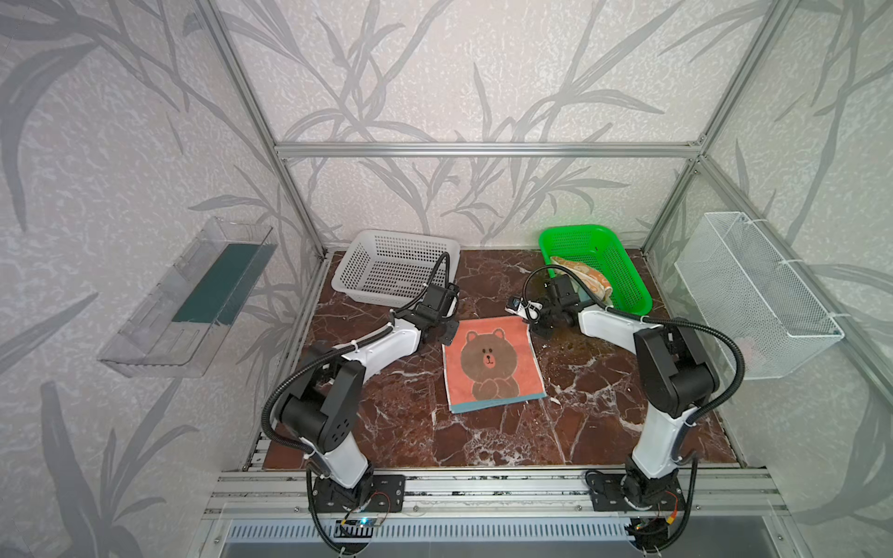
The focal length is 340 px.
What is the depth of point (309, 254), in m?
1.222
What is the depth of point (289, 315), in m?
1.089
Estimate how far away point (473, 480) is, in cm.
78.2
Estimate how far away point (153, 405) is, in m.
0.622
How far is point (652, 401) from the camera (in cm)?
54.0
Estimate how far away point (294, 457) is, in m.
0.807
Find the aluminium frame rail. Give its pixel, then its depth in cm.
(282, 149), 95.9 cm
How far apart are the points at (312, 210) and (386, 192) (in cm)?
26.4
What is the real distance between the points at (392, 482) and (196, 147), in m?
0.834
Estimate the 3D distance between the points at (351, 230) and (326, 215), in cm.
9.7
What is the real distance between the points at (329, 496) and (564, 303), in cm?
66.8
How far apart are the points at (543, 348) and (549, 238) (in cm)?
40.4
